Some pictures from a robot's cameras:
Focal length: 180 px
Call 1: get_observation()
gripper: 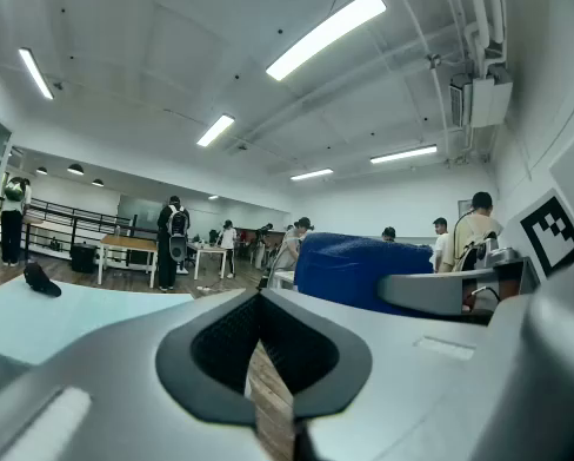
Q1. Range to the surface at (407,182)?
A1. 3.90 meters

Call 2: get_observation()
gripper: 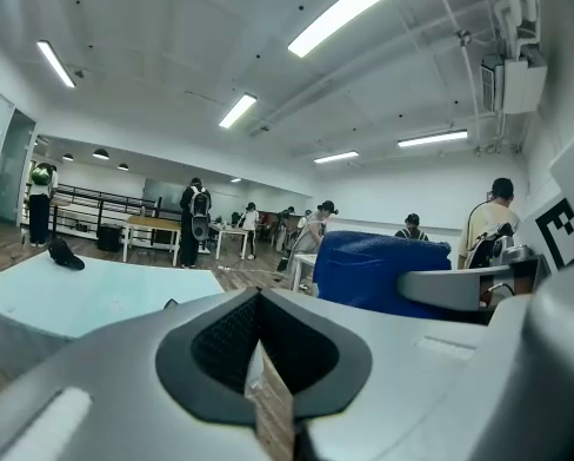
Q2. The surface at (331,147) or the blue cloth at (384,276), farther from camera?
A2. the surface at (331,147)

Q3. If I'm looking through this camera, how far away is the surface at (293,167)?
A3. 5.40 meters

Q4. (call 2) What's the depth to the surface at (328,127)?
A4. 3.57 meters

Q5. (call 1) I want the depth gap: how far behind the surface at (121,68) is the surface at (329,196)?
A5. 3.93 meters

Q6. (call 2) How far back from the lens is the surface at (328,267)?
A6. 0.21 meters

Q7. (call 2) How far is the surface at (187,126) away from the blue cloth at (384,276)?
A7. 4.64 meters

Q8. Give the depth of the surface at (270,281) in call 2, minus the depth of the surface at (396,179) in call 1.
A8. -0.76 meters

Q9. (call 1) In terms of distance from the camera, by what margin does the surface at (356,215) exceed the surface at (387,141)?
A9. 1.52 meters

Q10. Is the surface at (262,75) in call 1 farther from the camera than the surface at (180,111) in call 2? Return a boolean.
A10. false

